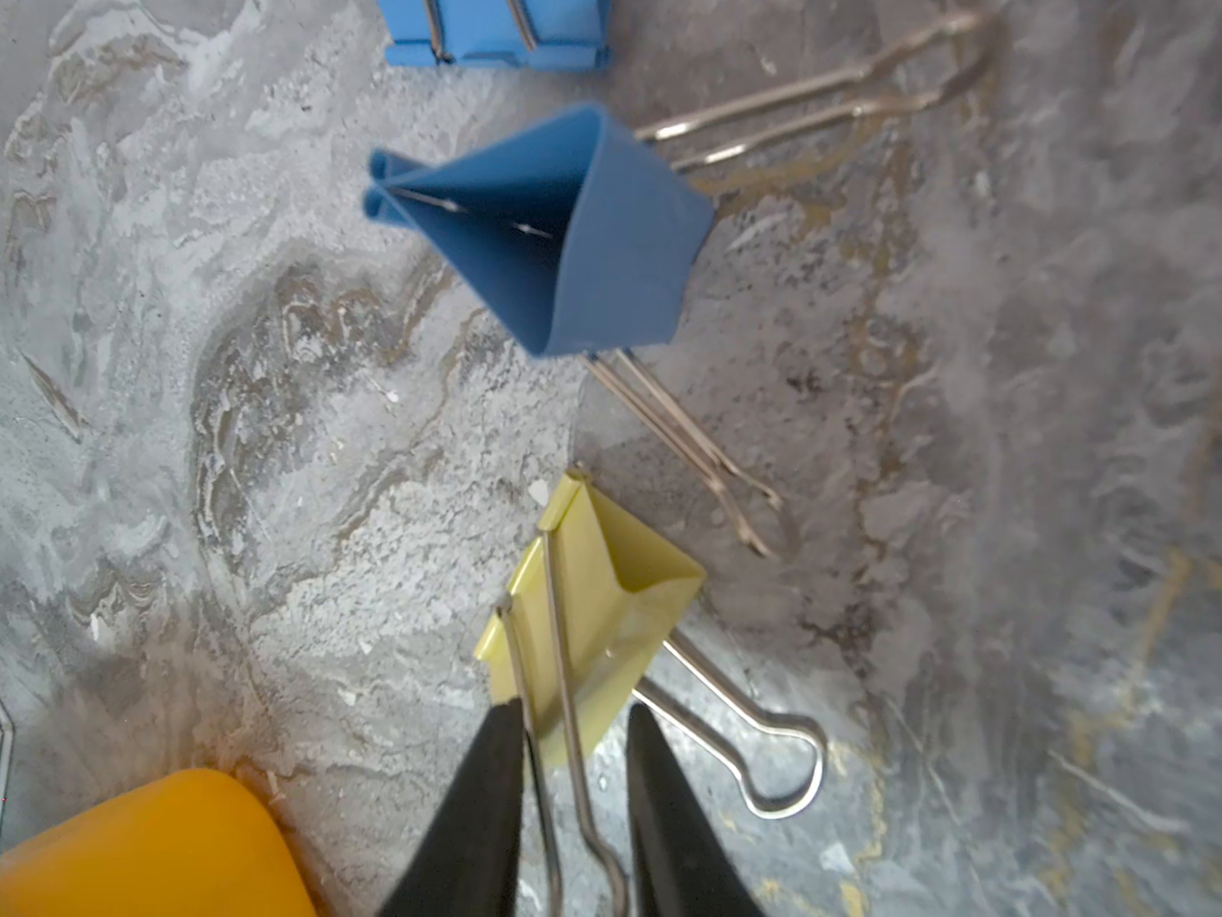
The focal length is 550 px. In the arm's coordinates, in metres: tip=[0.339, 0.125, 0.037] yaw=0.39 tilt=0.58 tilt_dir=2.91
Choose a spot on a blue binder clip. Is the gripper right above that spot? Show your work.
Blue binder clip: pixel (509, 0)
Spot straight below the gripper: (605, 695)
Gap right in the picture ~ -0.021 m
Gap up in the picture ~ 0.118 m
Picture right, in the arm's axes = (cos(yaw), sin(yaw)) = (cos(0.39), sin(0.39)) = (0.925, 0.380)
Picture up, in the arm's axes = (-sin(yaw), cos(yaw)) = (-0.380, 0.925)
Move = gap right * picture right + gap up * picture up = -0.021 * (0.925, 0.380) + 0.118 * (-0.380, 0.925) = (-0.064, 0.101) m
Target = tip + move = (0.339, 0.125) + (-0.064, 0.101) = (0.275, 0.226) m
Distance to move = sqrt((-0.064)**2 + 0.101**2) = 0.120 m
Lined up (within 0.02 m)? 0.120 >= 0.02, so no
